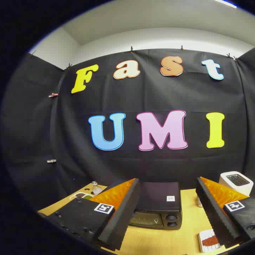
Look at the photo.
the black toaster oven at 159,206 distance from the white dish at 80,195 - 24 inches
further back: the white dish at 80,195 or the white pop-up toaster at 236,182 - the white dish
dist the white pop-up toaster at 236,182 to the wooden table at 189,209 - 11 inches
